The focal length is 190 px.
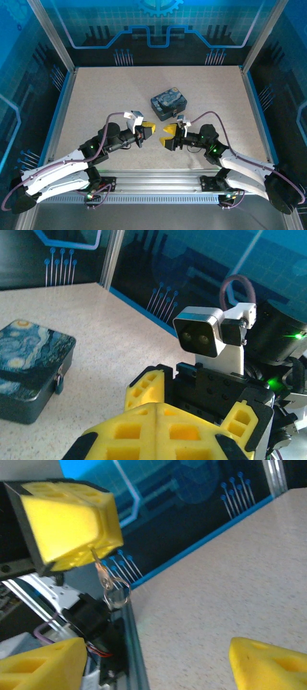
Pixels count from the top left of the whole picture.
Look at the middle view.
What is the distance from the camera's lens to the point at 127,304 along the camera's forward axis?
803 mm

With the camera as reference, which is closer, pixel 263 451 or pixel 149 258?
pixel 263 451

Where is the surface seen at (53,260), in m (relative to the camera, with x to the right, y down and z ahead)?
(-0.354, -0.295, 0.651)

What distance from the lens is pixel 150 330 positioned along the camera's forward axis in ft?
2.300

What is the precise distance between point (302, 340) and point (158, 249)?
2.153 feet

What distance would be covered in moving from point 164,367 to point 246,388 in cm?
8.4

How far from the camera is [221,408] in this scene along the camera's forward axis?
184 mm

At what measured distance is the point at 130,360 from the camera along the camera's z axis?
1.750 ft

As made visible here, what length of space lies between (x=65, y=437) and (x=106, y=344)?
0.282 meters

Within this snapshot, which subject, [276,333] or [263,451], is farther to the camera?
[276,333]

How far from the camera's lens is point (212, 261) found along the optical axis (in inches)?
25.06

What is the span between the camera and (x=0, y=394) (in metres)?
0.264

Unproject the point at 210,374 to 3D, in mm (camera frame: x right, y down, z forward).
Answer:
(55, 29, 181)

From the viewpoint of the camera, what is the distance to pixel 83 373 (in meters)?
0.438

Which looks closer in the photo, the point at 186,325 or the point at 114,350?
the point at 186,325

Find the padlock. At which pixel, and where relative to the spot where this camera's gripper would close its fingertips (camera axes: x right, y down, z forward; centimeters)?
[58,379], offset (-18.2, 3.3, 26.2)

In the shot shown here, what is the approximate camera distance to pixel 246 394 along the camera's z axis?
0.492ft

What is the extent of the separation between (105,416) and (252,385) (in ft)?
0.991
